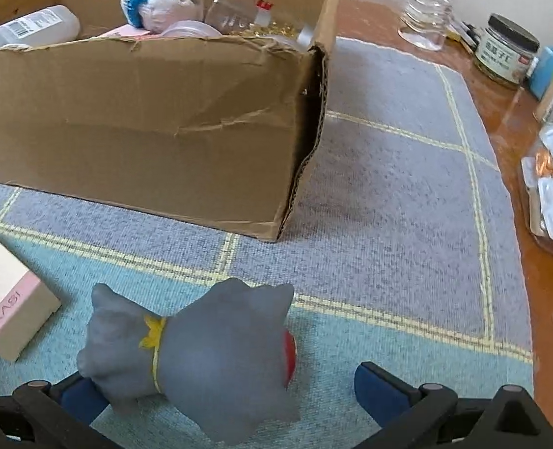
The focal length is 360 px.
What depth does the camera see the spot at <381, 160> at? 0.228m
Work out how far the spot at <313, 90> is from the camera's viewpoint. 0.111m
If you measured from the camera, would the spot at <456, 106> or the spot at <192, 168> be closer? the spot at <192, 168>
